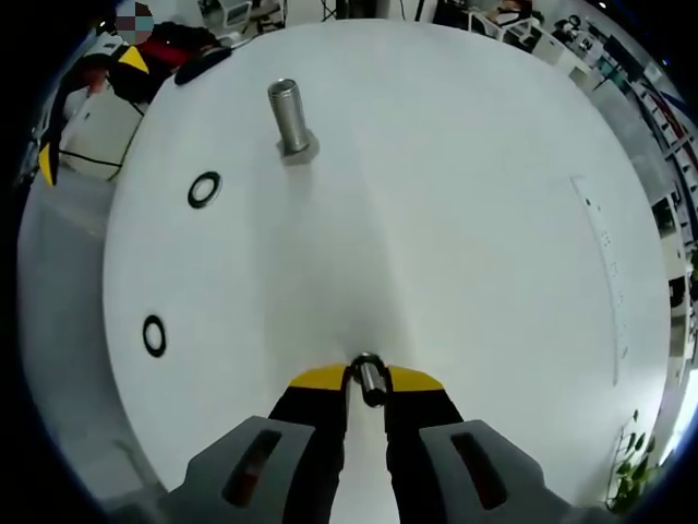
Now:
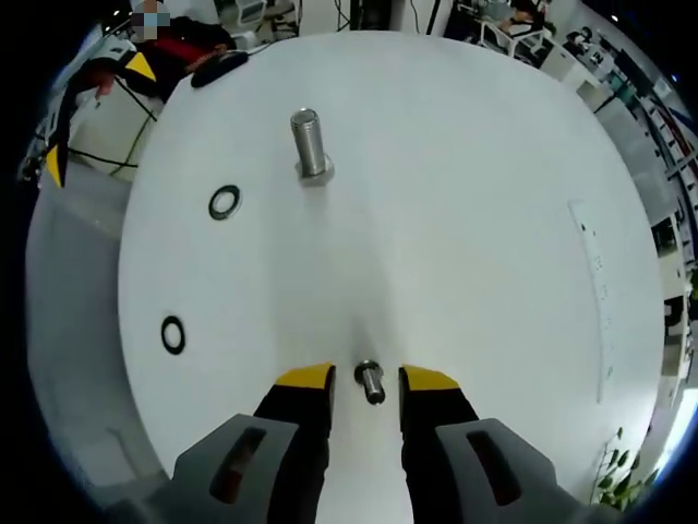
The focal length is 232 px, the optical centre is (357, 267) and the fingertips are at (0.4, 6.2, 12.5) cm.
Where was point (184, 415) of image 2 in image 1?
[173, 422]
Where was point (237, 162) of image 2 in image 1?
[219, 151]
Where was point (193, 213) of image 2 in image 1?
[174, 204]
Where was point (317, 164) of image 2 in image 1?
[300, 139]
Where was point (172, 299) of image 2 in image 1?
[156, 298]
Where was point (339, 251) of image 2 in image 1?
[327, 232]
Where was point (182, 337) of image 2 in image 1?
[163, 337]
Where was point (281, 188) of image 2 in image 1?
[264, 170]
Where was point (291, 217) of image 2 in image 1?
[273, 199]
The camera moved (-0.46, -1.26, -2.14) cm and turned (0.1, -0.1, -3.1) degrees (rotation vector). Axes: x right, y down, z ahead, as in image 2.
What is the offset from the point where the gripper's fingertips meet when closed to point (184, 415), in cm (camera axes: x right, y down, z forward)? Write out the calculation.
In image 1: (173, 422)
Lens distortion: too large to triangulate
Estimated depth ≈ 13.4 cm
Right of the camera ≈ -15.8 cm
Down from the camera ≈ 13.6 cm
Offset = (right, down, depth) − fingertips = (-15.8, 13.6, 13.4) − (0.4, 6.2, 12.5) = (-16.2, 7.4, 0.9) cm
Between the fingers? no
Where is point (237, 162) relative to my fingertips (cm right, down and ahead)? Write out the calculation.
In image 1: (219, 151)
Lens distortion: too large to triangulate
Estimated depth ≈ 19.1 cm
Right of the camera ≈ -11.9 cm
Down from the camera ≈ -10.4 cm
Offset = (right, down, depth) − fingertips = (-11.9, -10.4, 19.1) − (0.4, 6.2, 12.5) = (-12.3, -16.6, 6.6) cm
Between the fingers? no
